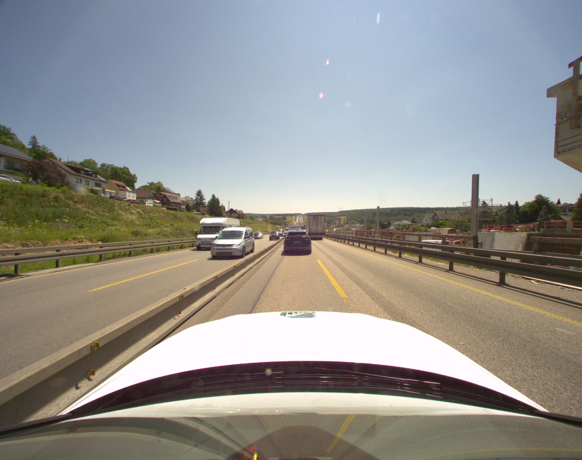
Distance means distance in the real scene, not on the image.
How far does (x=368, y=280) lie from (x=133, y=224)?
140 ft

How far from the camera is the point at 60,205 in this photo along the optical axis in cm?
2794

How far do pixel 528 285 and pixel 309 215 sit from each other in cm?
2931

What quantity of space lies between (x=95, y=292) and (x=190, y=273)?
8.52 ft

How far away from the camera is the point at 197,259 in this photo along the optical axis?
38.9 feet

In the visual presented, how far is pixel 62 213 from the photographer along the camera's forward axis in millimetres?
25951

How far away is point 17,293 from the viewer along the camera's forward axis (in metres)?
5.48

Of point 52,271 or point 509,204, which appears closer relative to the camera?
point 52,271

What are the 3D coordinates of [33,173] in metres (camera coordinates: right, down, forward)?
(-57.21, -11.81, 47.64)

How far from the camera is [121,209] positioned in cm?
4182

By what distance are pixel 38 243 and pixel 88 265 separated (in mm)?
7695

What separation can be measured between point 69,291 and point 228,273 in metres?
3.98

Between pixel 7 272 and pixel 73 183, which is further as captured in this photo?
pixel 73 183

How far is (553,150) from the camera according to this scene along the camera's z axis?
285 inches

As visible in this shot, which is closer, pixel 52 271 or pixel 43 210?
pixel 52 271

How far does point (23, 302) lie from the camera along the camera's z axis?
15.5ft

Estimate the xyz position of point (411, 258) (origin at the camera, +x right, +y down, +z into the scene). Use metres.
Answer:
(6.16, 1.53, 11.47)

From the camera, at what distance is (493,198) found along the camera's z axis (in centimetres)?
4544

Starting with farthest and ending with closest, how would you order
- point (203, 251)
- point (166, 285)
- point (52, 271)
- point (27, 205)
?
point (27, 205)
point (203, 251)
point (52, 271)
point (166, 285)

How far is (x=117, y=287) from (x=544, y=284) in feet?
37.8

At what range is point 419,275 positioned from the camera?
7141 mm

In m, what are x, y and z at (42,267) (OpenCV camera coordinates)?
(-10.37, 1.55, 8.93)

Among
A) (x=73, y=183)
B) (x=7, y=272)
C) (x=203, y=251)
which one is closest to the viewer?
(x=7, y=272)
